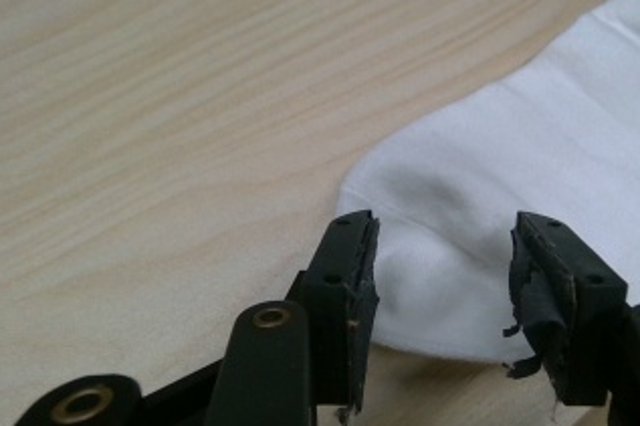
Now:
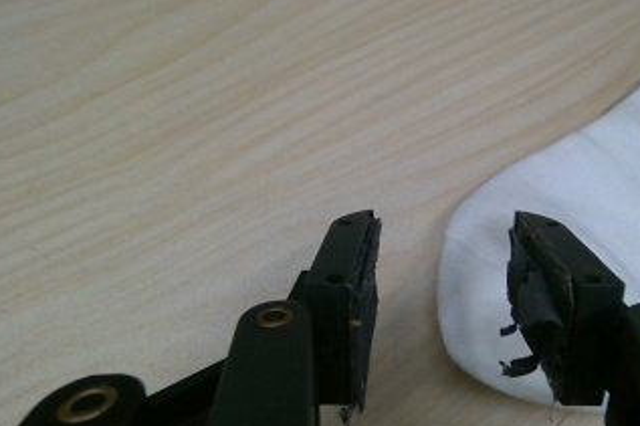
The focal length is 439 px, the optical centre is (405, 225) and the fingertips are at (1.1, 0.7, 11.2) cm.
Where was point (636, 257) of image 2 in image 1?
[555, 206]
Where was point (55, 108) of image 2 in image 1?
out of view
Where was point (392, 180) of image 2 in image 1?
[315, 133]
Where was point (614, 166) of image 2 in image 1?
[535, 114]
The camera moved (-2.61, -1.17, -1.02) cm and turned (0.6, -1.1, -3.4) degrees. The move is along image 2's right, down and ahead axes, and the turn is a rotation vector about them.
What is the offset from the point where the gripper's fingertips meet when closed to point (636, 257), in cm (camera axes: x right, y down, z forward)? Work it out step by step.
Match in image 1: (555, 206)
Lens distortion: small
With the camera's turn undone = (555, 206) rotated by (-0.6, 1.1, 3.4) degrees = (565, 220)
Shift in x = 565 - 636 = -71 px
Pixels from centre = 565 - 405 = 160 px
Depth = (focal length · move right - pixels from centre · move ahead) / shift = (439 · (-2.61) - 160 · (-1.02)) / (-71) = (-1145.79 - (-163.2)) / (-71) = -982.59 / (-71) = 13.8 cm
Right of the camera = (x - centre x) · depth / focal length = (636 - 405) · 13.8 / 439 = 7.3 cm
Down from the camera = (y - centre y) · depth / focal length = (257 - 225) · 13.8 / 439 = 1.0 cm
From the fingertips = (right, down, depth) - fingertips = (7.3, 1.0, 13.8) - (1.1, 0.7, 11.2) = (6.2, 0.3, 2.6) cm
Between the fingers? no
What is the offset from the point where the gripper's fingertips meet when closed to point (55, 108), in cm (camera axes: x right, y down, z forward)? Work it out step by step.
Match in image 1: out of view, so can't triangulate
Depth ≈ 13.9 cm
Right of the camera ≈ -11.2 cm
Down from the camera ≈ -3.8 cm
From the fingertips = (right, down, depth) - fingertips = (-11.2, -3.8, 13.9) - (1.1, 0.7, 11.2) = (-12.3, -4.5, 2.7) cm
Between the fingers? no
